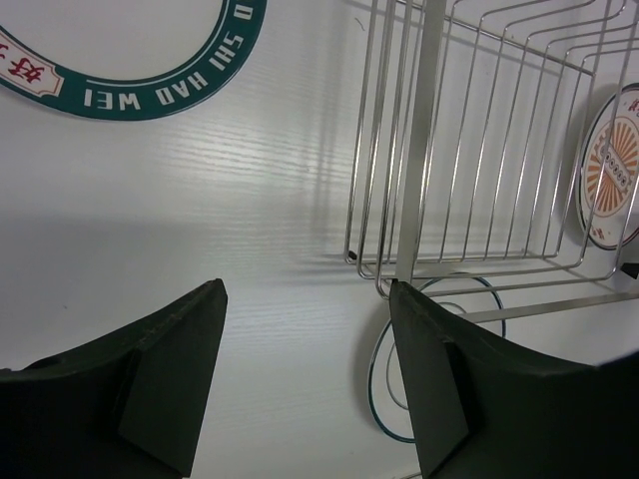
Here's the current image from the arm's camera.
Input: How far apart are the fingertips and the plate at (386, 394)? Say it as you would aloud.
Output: twenty-seven centimetres
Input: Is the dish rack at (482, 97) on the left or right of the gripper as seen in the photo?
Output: right
